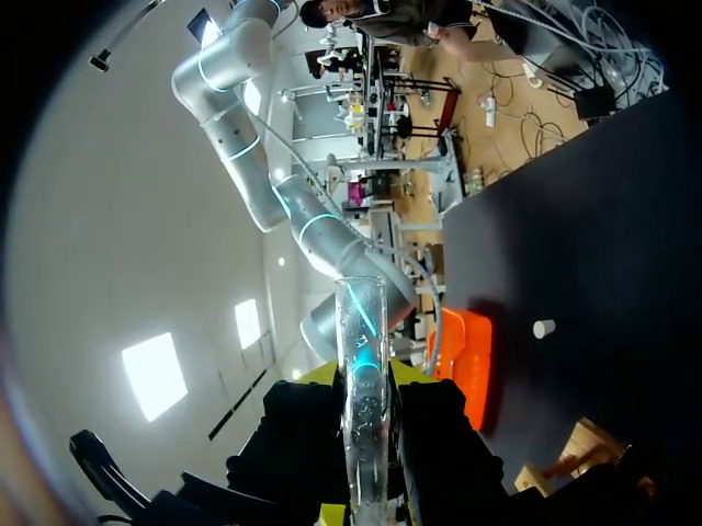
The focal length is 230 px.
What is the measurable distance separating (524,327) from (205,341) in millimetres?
2620

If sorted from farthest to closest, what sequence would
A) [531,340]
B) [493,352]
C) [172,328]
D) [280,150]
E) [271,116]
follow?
[280,150]
[271,116]
[172,328]
[493,352]
[531,340]

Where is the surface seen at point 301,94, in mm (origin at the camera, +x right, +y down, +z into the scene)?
(-1721, -5019, 4888)

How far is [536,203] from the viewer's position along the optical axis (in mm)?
234

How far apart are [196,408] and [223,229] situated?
2121mm

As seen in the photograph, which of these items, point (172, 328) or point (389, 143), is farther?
point (389, 143)

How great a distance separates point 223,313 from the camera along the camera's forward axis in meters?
2.41

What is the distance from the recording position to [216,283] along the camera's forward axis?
234.3 centimetres

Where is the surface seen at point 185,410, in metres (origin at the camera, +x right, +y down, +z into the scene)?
(-1.596, 1.226, 1.370)

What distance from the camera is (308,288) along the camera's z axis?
5211mm

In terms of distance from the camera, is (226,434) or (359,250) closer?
(359,250)

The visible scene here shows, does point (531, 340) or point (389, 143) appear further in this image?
point (389, 143)

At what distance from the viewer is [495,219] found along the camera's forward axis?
0.35 metres

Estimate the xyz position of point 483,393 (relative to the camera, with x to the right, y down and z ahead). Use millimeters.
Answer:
(237, 236, 372)

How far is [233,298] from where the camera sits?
268.9cm

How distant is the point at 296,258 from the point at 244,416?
364.5 cm

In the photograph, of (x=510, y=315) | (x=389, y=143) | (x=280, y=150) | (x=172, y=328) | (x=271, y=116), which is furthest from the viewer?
(x=389, y=143)

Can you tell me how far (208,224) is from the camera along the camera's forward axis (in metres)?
2.22

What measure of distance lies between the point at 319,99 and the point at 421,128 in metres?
4.59

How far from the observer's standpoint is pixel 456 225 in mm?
528

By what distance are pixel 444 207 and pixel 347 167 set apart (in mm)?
1045

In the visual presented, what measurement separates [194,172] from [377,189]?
335.6 centimetres

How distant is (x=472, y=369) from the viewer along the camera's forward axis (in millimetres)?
366
